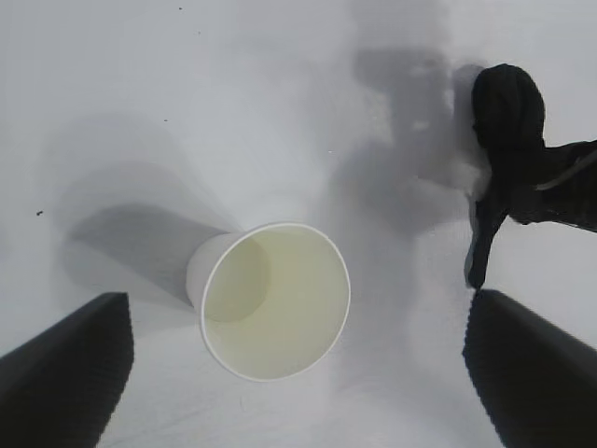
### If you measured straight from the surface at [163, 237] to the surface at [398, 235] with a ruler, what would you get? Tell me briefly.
Best guess: 15.4 centimeters.

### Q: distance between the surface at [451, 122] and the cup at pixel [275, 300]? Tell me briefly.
Roughly 17.7 centimeters in a straight line.

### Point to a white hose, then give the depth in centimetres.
I'd need a view that shows the white hose, and this one doesn't.

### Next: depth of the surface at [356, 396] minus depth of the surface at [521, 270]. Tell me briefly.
About -5.4 centimeters.

